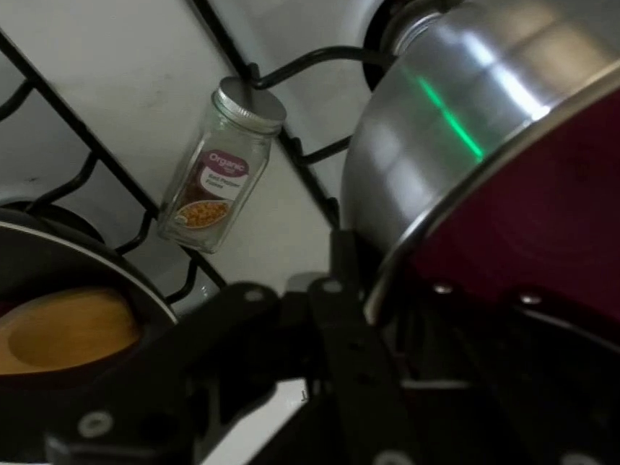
will need to grip the jar at (224,162), how wide is it
A. 1.7 in
B. 2.9 in
A.
